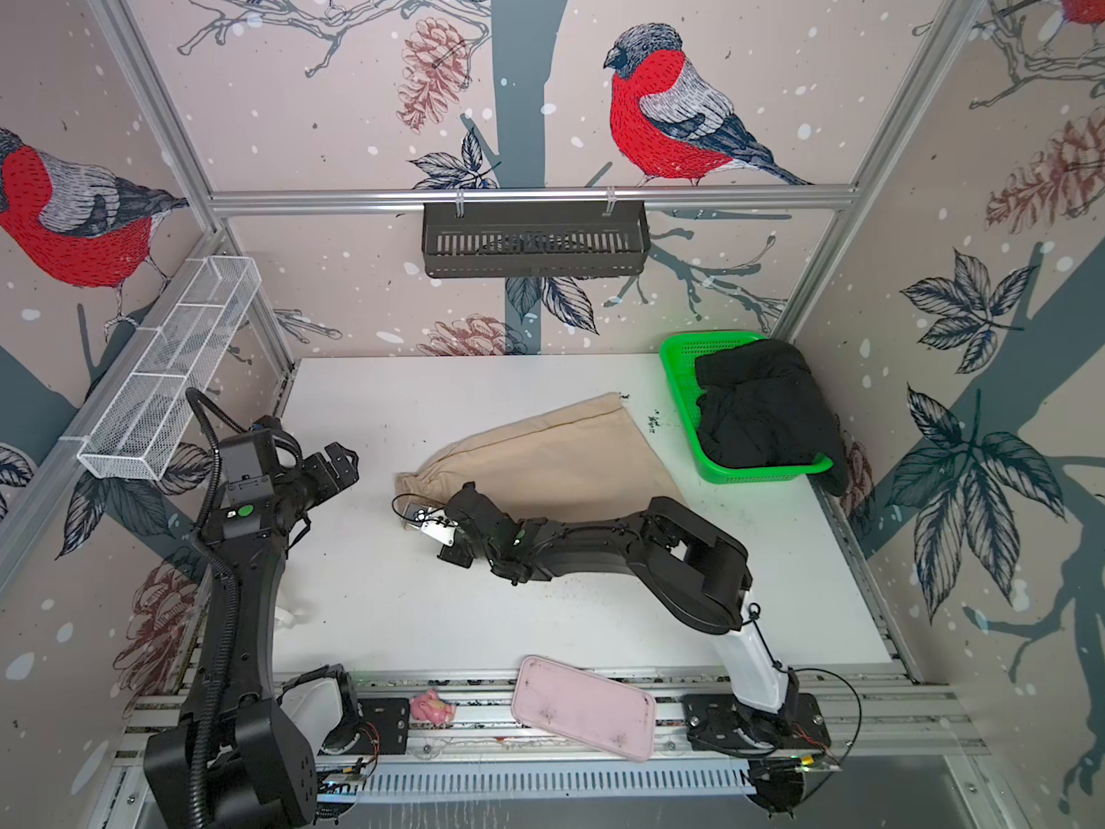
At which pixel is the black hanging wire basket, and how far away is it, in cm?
(482, 239), 95.3 cm
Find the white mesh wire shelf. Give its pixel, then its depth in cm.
(138, 433), 71.1 cm
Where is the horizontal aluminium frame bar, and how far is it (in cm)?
(444, 200), 91.9 cm
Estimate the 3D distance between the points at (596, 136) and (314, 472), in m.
0.732
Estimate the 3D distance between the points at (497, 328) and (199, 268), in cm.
61.4
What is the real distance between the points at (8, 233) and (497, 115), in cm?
69.6
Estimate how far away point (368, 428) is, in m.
1.100
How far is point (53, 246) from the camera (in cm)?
65.2
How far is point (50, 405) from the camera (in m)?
0.675
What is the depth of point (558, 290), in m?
1.139
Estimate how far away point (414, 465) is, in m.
1.044
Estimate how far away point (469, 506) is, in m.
0.717
